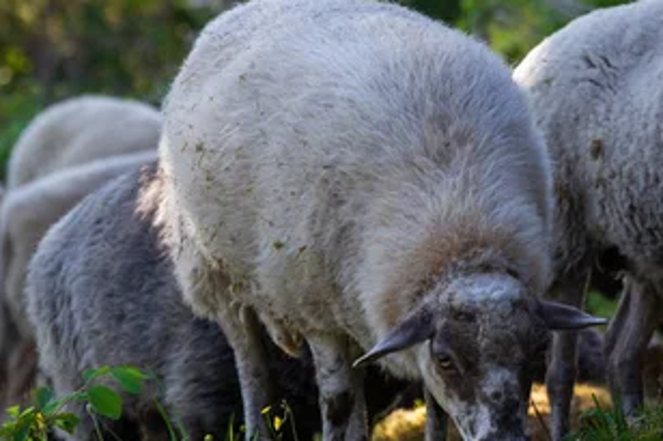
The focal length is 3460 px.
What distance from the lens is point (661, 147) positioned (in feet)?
40.9

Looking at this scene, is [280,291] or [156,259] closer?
[280,291]

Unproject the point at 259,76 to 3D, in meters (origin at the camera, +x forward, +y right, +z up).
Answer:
(11.02, -0.23, 0.46)

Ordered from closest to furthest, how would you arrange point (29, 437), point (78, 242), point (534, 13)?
point (29, 437), point (78, 242), point (534, 13)

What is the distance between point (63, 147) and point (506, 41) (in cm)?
378

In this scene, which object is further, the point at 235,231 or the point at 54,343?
the point at 54,343

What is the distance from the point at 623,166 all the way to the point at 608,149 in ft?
0.47

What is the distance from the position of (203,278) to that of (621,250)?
192 cm

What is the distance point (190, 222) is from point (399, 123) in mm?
1556

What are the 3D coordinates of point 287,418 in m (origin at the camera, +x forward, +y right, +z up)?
(12.70, -0.16, -0.73)

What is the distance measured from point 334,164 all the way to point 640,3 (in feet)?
11.0

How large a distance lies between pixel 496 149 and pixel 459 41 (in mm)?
780

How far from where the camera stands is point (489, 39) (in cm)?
2346

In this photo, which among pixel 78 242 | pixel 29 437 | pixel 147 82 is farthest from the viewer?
pixel 147 82

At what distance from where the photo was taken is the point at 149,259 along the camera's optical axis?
1403 cm

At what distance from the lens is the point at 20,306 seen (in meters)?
19.5

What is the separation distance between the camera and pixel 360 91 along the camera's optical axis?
1039 centimetres

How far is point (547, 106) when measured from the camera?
1327 cm

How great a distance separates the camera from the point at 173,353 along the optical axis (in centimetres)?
1366

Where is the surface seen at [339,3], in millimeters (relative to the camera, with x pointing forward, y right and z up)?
(11796, 26, 739)

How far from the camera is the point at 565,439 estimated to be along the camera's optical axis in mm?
10987

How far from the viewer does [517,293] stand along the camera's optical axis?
31.1ft

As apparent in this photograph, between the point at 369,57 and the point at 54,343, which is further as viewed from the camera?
the point at 54,343
